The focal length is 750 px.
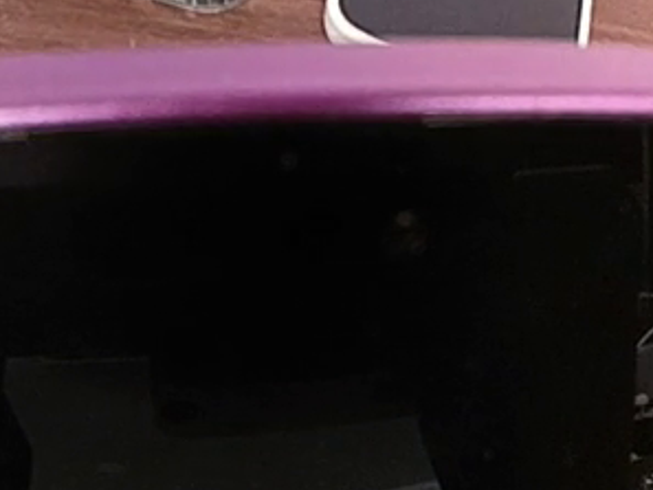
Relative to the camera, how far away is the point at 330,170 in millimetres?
40

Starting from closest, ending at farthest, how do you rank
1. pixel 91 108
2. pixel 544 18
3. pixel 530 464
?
pixel 91 108, pixel 530 464, pixel 544 18

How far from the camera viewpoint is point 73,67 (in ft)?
0.128

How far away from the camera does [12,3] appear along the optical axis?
0.193m

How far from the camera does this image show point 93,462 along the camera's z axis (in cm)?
5.2

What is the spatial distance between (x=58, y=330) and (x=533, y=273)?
3.0 centimetres

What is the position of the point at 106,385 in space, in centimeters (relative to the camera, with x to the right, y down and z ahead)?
(-1.4, 0.9, 4.8)

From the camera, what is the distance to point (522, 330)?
0.049 meters

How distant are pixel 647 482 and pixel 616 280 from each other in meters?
0.025

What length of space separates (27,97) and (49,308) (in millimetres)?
13

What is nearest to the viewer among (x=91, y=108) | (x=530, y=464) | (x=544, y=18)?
(x=91, y=108)

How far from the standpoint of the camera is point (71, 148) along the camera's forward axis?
0.123 ft

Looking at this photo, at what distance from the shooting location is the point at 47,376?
0.046 metres

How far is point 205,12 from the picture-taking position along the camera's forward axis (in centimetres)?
20.0

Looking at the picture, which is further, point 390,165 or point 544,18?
point 544,18

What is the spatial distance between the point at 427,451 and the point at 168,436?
0.78 inches

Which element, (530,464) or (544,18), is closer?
(530,464)

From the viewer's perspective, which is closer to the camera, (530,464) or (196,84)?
(196,84)

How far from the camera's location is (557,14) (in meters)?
0.205

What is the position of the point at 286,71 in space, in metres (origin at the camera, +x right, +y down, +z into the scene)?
(-0.002, -0.009, 0.038)

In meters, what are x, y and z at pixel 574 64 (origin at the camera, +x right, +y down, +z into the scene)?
(0.015, -0.011, 0.042)
